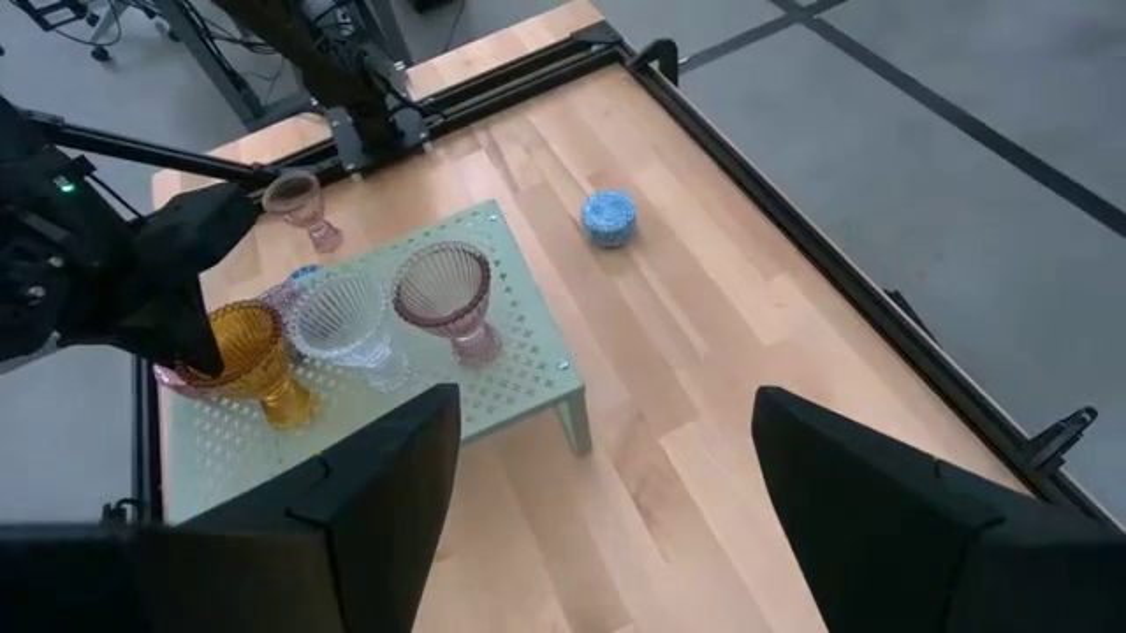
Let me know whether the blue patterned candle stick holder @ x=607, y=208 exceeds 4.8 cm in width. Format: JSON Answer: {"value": true}
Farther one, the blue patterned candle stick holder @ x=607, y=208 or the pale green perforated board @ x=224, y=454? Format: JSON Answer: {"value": "blue patterned candle stick holder"}
